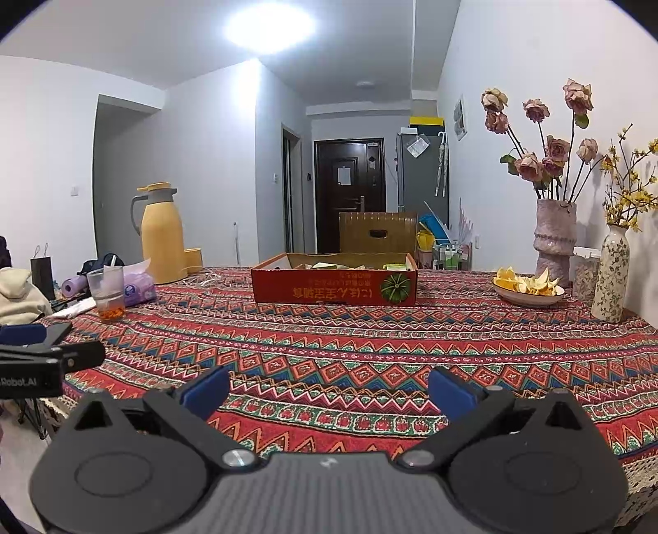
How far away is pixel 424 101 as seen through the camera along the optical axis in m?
3.304

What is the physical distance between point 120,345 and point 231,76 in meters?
3.506

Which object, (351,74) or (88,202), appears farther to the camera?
(351,74)

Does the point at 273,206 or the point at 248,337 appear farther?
the point at 273,206

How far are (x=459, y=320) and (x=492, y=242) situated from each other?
1.409m

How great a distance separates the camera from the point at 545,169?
565 mm

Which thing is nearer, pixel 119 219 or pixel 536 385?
pixel 536 385

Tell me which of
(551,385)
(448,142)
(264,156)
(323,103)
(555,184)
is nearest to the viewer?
(551,385)

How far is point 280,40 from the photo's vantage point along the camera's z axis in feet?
7.458

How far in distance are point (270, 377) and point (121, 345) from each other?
0.941ft

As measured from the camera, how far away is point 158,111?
9.603ft

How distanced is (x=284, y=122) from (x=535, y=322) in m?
4.069

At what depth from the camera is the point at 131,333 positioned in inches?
18.17

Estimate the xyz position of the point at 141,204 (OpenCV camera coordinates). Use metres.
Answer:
(-2.484, -1.209, 3.330)

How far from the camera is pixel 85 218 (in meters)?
2.190

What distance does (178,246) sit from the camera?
864 millimetres

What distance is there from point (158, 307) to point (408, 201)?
9.965 ft

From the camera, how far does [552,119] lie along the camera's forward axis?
28.26 inches

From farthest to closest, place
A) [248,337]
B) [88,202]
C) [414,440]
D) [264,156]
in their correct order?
1. [264,156]
2. [88,202]
3. [248,337]
4. [414,440]

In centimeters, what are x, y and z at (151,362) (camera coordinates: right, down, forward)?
(-25.0, 9.2, 36.6)

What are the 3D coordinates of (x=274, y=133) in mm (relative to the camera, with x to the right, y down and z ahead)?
(-687, -2009, 3332)

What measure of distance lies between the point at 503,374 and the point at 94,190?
17.172 ft

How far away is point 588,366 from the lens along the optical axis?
293 millimetres
